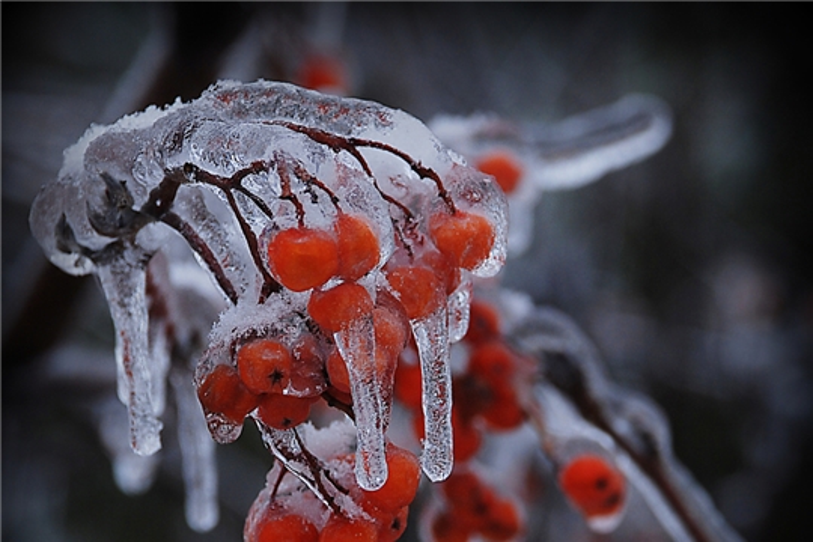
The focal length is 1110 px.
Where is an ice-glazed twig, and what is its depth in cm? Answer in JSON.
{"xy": [301, 464], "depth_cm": 14.6}
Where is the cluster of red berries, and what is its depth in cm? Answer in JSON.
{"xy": [265, 383], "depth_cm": 13.8}
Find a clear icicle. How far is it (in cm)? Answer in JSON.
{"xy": [131, 347], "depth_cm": 16.2}
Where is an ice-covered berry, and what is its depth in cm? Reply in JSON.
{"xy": [303, 258], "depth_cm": 13.2}
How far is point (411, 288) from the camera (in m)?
0.14
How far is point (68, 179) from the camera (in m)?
0.16
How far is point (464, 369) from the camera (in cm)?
21.2
